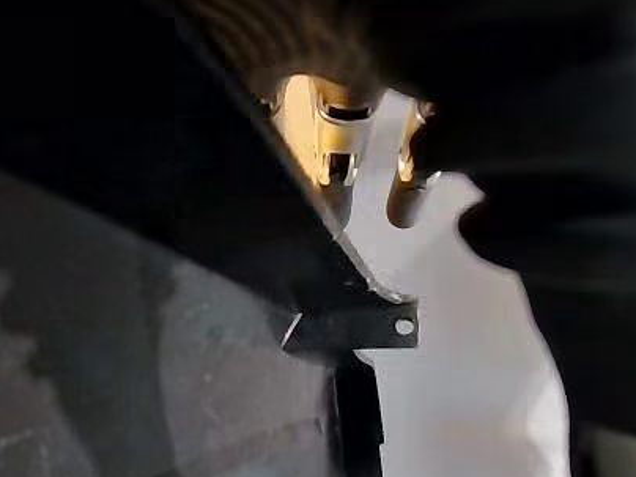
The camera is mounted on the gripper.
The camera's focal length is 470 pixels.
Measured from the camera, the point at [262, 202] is 3.6 in away.
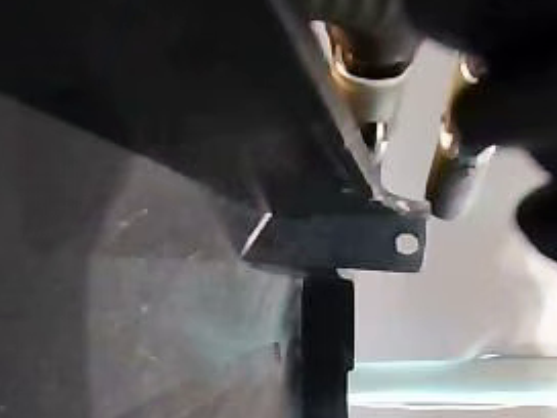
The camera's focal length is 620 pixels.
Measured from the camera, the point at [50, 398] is 3.4 in away.
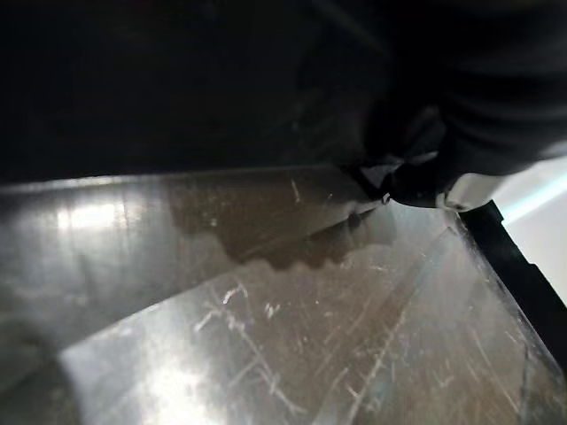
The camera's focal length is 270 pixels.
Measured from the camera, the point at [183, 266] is 2.3 in away.
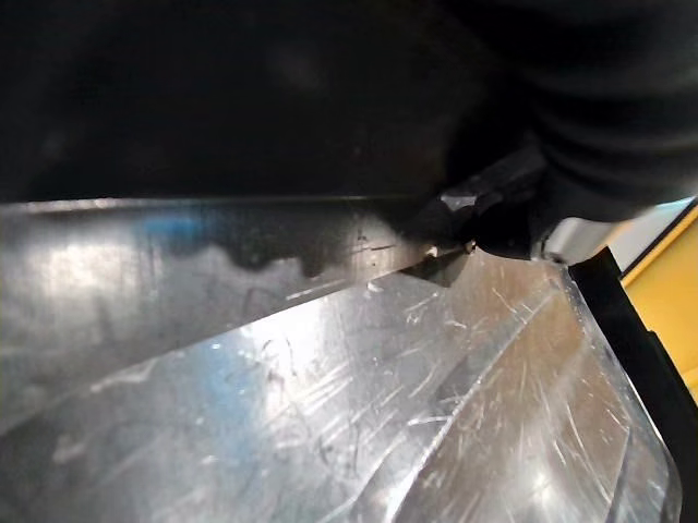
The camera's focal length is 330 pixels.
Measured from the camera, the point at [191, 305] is 3.1 in away.
